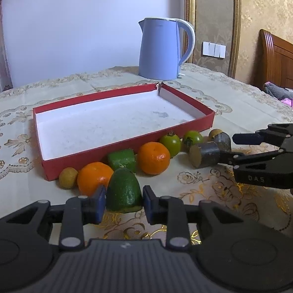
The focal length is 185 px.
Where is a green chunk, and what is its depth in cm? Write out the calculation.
Position in the image: (122, 159)
Edge pixels: (109, 165), (135, 159)
Size in the image = √((135 - 109)² + (165 - 159)²) = 27 px
True size ≈ 3.3 cm
Depth = focal length · true size / size in the image = 185 · 3.3 / 27 = 22.6 cm
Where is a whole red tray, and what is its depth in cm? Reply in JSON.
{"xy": [203, 120], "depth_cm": 30.8}
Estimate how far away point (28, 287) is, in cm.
3.5
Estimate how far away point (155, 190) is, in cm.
21.5
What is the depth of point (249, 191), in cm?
19.7
